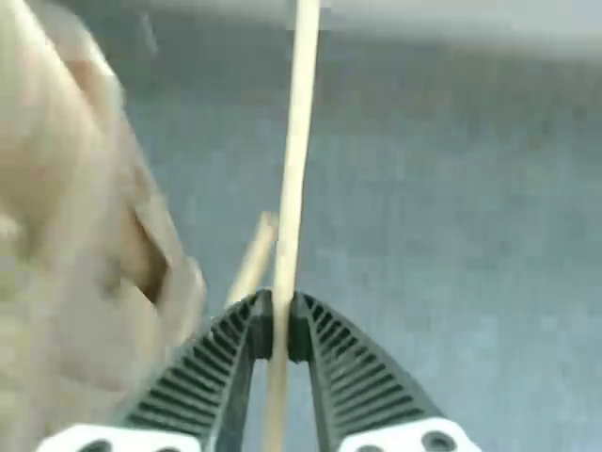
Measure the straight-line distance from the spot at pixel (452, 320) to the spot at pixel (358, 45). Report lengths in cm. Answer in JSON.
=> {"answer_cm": 24.8}
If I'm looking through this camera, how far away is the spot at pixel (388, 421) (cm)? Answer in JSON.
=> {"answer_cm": 8.1}
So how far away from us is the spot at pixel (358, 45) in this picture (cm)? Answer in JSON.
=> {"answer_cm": 37.9}
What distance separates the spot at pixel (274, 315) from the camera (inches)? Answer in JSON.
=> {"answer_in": 4.9}
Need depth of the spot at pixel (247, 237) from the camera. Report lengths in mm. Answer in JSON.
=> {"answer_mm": 303}
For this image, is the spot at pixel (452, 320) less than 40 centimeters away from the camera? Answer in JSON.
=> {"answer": true}
